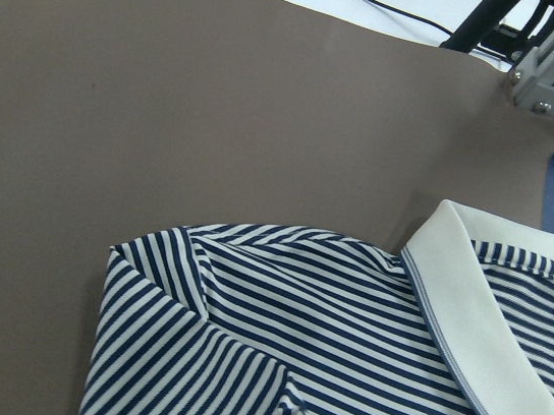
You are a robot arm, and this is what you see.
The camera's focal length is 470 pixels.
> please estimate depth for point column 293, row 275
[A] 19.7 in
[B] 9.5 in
B
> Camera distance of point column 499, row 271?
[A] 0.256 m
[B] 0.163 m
A
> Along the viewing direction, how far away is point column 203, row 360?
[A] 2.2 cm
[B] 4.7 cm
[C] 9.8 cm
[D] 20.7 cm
D
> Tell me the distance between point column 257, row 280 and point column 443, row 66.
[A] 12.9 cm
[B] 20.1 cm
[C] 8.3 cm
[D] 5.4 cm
B
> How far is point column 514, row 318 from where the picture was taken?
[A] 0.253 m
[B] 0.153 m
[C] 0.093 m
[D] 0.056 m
A
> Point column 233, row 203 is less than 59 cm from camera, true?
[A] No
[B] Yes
B
